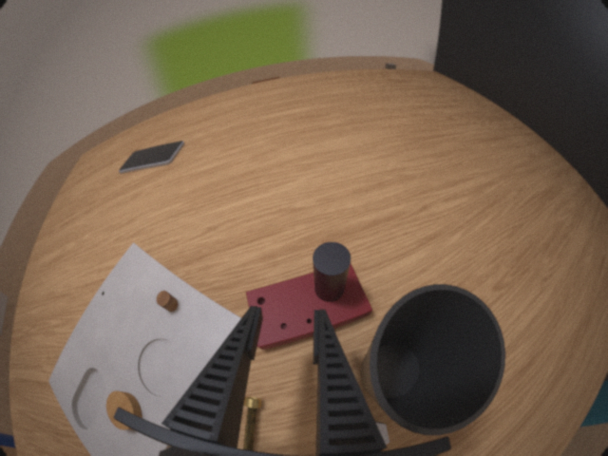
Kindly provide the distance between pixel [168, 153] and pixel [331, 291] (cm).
37.2
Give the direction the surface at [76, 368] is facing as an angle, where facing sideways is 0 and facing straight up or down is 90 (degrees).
90
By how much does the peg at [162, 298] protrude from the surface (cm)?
1.5
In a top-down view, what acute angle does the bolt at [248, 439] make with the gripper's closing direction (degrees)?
88
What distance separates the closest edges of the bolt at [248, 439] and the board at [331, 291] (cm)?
4.0
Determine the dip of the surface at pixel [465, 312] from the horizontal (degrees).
83
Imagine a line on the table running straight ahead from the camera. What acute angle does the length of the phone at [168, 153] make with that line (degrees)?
83
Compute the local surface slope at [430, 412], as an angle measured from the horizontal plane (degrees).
83
